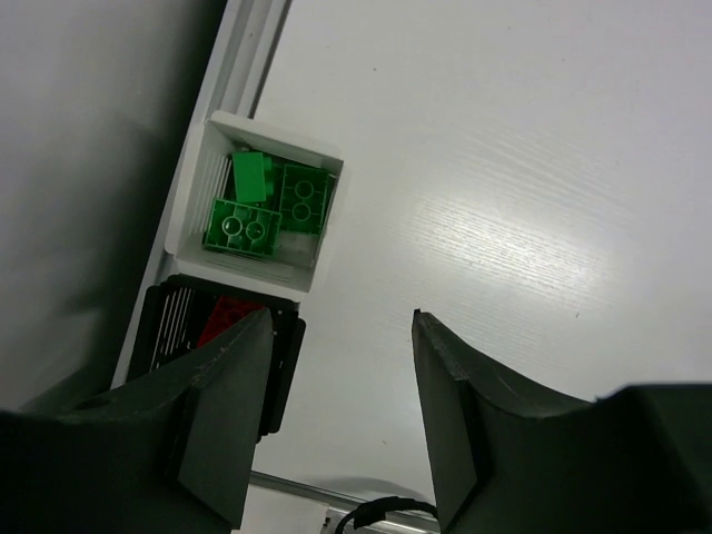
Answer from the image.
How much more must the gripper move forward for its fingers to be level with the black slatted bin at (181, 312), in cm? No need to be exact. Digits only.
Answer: 8
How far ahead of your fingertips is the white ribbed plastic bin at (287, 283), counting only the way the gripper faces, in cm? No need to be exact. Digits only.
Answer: 7
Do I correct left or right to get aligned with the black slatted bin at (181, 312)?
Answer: left
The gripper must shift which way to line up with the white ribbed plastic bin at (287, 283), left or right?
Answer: left
